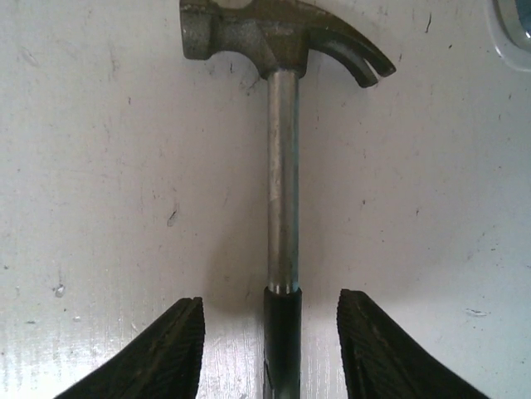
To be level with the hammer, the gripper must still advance 3.3cm.
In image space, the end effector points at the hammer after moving up.
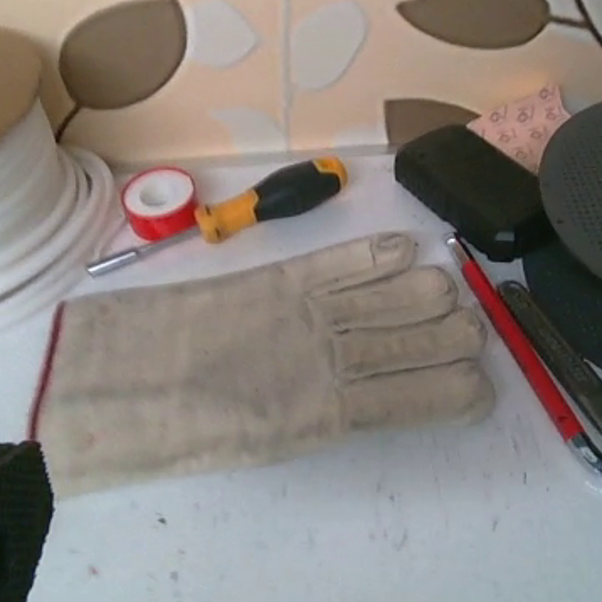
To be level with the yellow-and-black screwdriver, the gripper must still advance 34.3cm.
